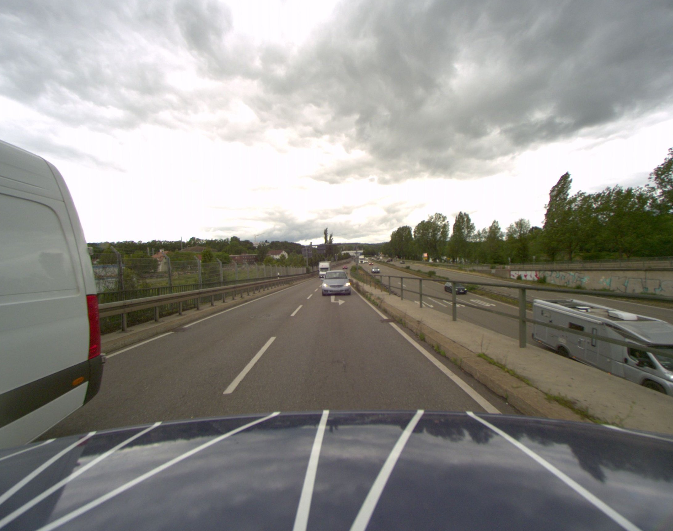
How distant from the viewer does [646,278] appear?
3206cm

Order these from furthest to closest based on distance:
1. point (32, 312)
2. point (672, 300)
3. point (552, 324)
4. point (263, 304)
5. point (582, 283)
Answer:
point (582, 283)
point (672, 300)
point (552, 324)
point (263, 304)
point (32, 312)

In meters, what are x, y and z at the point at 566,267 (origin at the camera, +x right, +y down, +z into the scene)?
(39.94, 0.48, 50.46)

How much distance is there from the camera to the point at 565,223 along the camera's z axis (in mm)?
51513

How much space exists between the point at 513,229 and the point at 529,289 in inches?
1619

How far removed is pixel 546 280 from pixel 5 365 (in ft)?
189

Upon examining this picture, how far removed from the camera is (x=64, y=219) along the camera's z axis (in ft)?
7.83

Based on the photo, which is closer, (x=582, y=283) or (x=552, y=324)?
(x=552, y=324)

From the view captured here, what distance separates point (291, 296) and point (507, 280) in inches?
1904

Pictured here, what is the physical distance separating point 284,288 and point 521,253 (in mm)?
71761

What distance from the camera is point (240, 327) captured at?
332 inches

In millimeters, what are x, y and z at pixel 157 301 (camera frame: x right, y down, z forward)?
(-5374, 1082, 8125)

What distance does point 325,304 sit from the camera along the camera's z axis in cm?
1357

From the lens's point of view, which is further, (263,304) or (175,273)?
(263,304)

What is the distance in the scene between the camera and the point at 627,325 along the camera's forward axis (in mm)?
13635

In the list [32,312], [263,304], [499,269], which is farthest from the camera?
[499,269]

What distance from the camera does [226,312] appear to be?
11.8 meters

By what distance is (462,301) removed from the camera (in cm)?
3306

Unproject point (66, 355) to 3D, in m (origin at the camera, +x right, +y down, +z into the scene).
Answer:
(-2.22, 0.74, 2.19)

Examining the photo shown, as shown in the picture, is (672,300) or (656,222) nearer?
(672,300)

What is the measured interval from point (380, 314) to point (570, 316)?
37.8 feet

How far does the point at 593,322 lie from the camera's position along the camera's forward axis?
1384cm

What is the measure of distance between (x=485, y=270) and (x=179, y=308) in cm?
6916
